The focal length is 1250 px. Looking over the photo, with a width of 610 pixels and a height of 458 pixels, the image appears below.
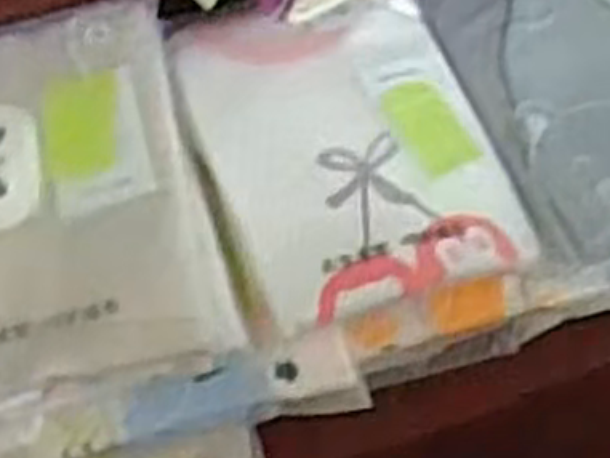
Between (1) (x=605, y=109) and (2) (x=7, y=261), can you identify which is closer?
(2) (x=7, y=261)

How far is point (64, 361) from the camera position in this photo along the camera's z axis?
2.281 feet

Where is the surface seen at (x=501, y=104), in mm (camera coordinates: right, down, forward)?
(128, -81, 820)

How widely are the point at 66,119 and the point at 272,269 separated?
0.506 ft

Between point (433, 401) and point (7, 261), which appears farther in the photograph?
point (433, 401)

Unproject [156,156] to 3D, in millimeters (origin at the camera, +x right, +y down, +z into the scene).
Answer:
(-88, -43, 749)

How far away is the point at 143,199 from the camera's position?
730mm

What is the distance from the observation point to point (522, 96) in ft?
2.688

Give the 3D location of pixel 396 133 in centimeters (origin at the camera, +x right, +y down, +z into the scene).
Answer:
(5.7, -6.0, 79.1)

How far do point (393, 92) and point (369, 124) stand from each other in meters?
0.036

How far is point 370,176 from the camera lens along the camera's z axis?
0.775 m

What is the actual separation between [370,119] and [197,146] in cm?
10.9

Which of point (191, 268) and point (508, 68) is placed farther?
point (508, 68)

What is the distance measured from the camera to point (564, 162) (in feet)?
2.604

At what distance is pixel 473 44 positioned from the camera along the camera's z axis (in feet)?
2.757

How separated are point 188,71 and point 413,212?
0.555ft

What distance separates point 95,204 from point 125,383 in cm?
10.6

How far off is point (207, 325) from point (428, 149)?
0.629ft

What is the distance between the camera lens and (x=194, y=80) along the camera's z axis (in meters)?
0.797

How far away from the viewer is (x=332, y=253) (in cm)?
74.8

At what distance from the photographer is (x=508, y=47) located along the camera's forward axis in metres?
0.838
